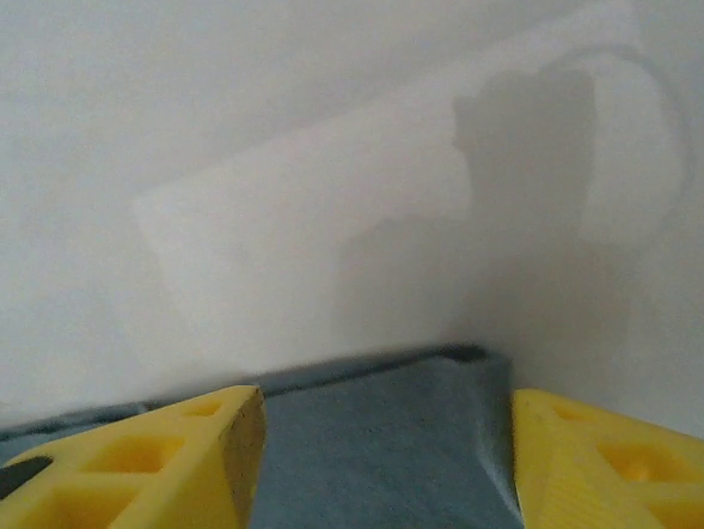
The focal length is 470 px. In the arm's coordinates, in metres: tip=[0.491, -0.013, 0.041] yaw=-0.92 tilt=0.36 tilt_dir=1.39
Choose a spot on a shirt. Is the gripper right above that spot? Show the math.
Shirt: pixel (383, 433)
Going straight down, the gripper lands at: (405, 369)
Error right in the picture ≈ -0.006 m
Error up in the picture ≈ -0.018 m
Picture right, in the arm's axes = (cos(yaw), sin(yaw)) = (cos(-0.92), sin(-0.92)) = (0.606, -0.796)
Picture up, in the arm's axes = (-sin(yaw), cos(yaw)) = (0.796, 0.606)
Move = error right · picture right + error up · picture up = -0.006 · (0.606, -0.796) + (-0.018) · (0.796, 0.606) = (-0.018, -0.006) m
Target = tip + move = (0.491, -0.013) + (-0.018, -0.006) = (0.473, -0.019) m
Distance to move = √((-0.018)² + (-0.006)²) = 0.019 m
Lined up (within 0.02 m)? 0.019 < 0.02, so yes
